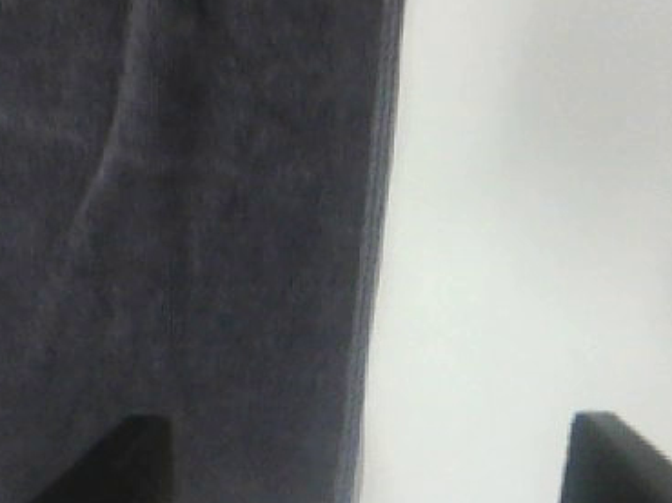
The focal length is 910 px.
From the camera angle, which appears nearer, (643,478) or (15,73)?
(643,478)

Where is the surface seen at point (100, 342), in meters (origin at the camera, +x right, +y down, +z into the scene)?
(-0.078, 0.030, 0.304)

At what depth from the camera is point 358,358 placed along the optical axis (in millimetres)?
291

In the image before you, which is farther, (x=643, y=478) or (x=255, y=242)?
(x=255, y=242)

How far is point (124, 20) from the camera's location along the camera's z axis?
264mm

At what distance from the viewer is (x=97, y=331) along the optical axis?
0.994 feet

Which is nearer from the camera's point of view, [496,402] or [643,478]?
[643,478]

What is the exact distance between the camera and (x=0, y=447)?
0.33 m

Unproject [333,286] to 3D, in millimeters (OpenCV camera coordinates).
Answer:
(-1, 11, 283)

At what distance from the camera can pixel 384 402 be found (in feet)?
0.97

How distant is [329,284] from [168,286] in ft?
0.17

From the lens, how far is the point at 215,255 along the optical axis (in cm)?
28.6

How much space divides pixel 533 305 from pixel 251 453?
10.8cm

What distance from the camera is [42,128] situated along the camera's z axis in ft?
0.92

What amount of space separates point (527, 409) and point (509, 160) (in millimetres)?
82

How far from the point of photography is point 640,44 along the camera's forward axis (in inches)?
9.52

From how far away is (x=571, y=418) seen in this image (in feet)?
0.94

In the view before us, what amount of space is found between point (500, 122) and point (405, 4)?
0.04 metres

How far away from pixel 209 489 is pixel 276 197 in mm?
110

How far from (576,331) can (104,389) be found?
0.516ft

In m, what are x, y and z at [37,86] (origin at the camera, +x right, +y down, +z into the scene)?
(-0.089, -0.049, 0.276)
